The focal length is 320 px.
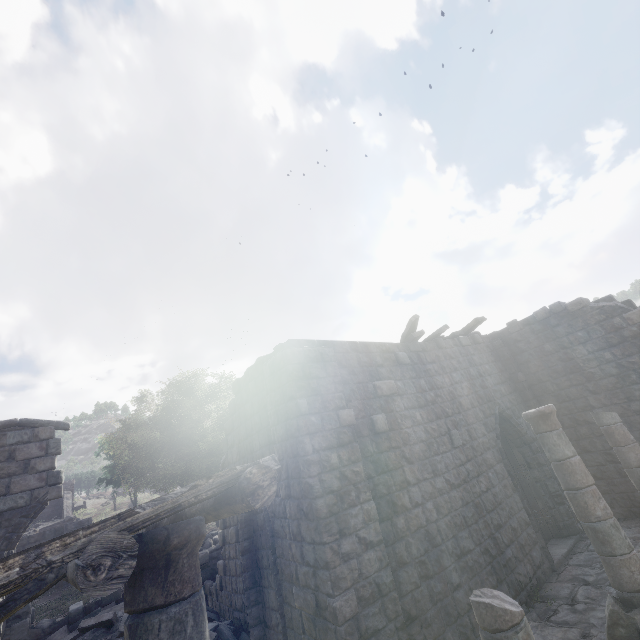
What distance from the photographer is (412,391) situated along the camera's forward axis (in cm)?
903

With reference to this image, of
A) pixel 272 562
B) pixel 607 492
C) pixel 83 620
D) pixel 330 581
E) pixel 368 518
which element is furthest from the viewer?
pixel 607 492

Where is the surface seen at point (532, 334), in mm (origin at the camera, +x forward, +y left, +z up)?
(12195, -8098, -553)

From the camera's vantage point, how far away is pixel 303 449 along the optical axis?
6062mm

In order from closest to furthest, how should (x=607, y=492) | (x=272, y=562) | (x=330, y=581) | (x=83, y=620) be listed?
(x=330, y=581) → (x=272, y=562) → (x=83, y=620) → (x=607, y=492)

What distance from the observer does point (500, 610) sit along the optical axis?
3586mm

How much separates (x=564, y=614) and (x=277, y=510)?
6511 millimetres

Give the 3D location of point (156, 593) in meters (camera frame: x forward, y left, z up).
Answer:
(2.09, 1.07, -1.79)

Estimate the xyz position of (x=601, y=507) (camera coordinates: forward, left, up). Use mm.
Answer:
(5590, -4917, -3275)

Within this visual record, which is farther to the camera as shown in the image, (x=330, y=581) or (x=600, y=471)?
(x=600, y=471)

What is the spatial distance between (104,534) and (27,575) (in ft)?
1.10

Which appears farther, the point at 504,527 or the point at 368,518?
the point at 504,527

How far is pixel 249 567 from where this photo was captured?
28.4 ft

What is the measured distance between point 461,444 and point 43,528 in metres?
43.0

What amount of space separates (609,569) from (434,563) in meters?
2.96

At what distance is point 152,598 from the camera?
6.82 feet

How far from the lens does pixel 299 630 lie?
6492mm

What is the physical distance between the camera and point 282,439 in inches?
264

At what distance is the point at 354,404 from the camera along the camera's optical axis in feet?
25.0

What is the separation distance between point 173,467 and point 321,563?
541 inches

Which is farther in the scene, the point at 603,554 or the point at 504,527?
the point at 504,527

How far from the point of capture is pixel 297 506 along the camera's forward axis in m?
6.10

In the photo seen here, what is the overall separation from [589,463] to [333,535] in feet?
33.3
